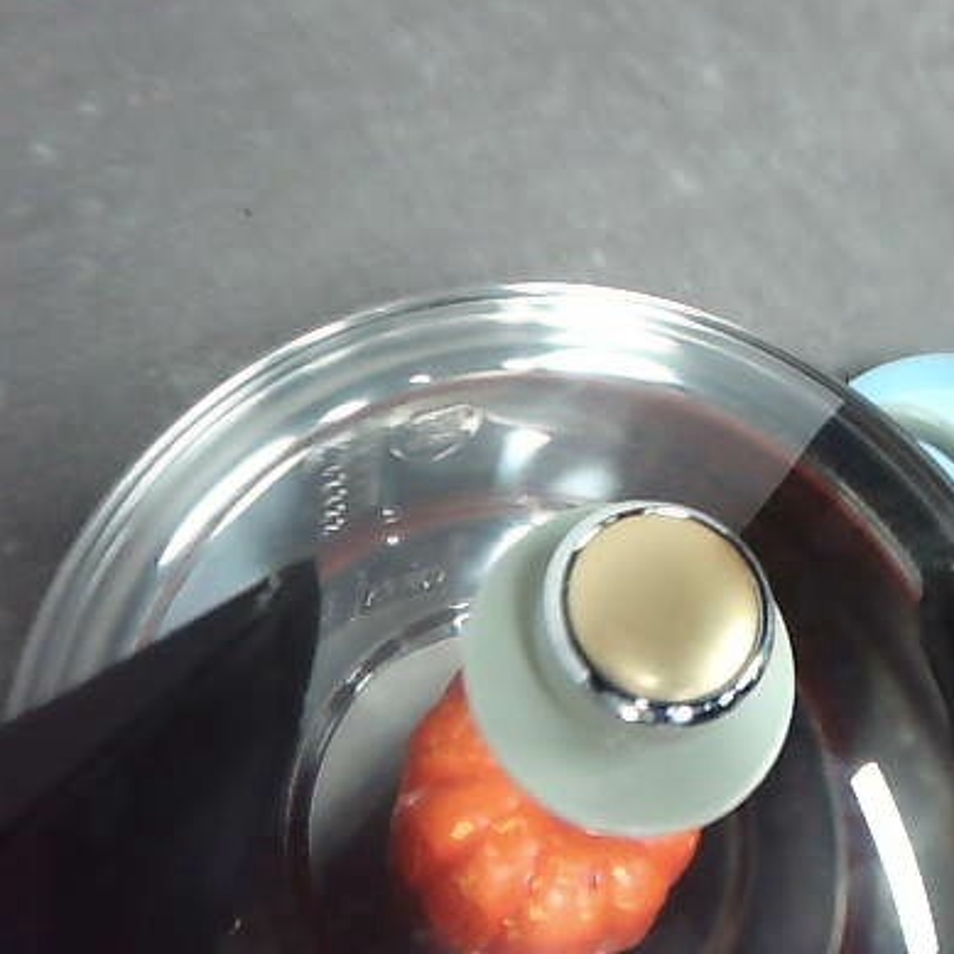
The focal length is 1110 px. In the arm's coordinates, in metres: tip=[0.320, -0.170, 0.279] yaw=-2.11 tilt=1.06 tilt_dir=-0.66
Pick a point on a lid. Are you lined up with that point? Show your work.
Lid: at (405, 445)
Spot straight below the gripper: (483, 929)
Offset right in the image ≈ -0.034 m
Offset up in the image ≈ 0.121 m
Image right, in the arm's axes = (cos(yaw), sin(yaw)) = (cos(-2.11), sin(-2.11)) = (-0.513, -0.858)
Image up, in the arm's axes = (-sin(yaw), cos(yaw)) = (0.858, -0.513)
Move = offset right × image right + offset up × image up = -0.034 × (-0.513, -0.858) + 0.121 × (0.858, -0.513) = (0.121, -0.033) m
New position = tip + move = (0.320, -0.170) + (0.121, -0.033) = (0.441, -0.203) m
Distance to move = √(0.121² + (-0.033)²) = 0.125 m
Lined up (within 0.02 m)? 0.125 ≥ 0.02, so no
